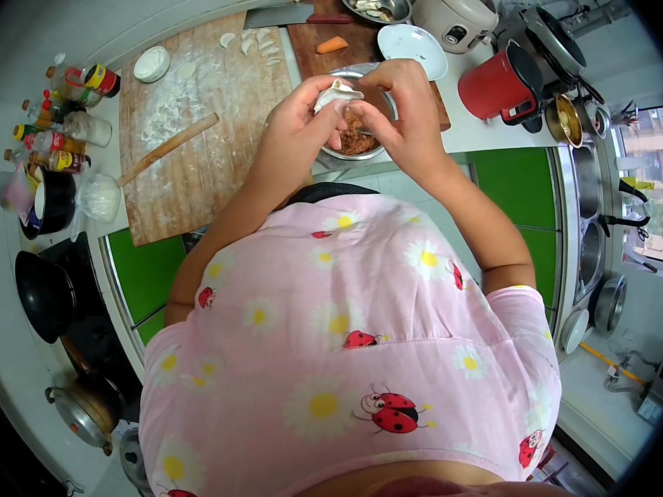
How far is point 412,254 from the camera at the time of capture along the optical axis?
25.1 centimetres

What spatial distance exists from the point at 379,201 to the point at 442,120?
38.4 centimetres

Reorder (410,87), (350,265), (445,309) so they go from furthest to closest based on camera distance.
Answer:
(350,265), (445,309), (410,87)

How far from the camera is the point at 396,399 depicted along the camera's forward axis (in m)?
0.143

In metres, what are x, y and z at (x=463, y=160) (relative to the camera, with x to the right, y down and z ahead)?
(0.785, -0.504, 1.289)

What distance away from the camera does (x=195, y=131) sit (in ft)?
1.517

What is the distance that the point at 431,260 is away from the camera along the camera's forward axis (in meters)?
0.249

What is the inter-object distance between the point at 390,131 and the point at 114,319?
32.70 inches

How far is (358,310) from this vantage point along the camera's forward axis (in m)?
0.214

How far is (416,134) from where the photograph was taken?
0.202 meters

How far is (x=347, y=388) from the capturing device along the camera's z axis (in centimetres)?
15.4

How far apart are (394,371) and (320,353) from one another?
57 mm

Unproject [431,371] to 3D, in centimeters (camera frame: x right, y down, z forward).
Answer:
(7.4, 9.0, 16.1)

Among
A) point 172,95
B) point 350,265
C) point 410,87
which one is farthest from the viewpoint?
point 172,95

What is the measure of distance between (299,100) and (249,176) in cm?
8.7

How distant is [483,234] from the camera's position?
0.900ft

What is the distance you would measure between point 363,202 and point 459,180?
13.6 cm

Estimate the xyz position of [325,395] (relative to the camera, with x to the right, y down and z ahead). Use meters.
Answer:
(-0.002, 0.099, 0.151)

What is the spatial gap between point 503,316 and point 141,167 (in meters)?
0.726

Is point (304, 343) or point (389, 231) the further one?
point (389, 231)

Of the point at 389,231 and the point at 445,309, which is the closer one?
the point at 445,309

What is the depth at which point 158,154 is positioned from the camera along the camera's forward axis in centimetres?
45.8
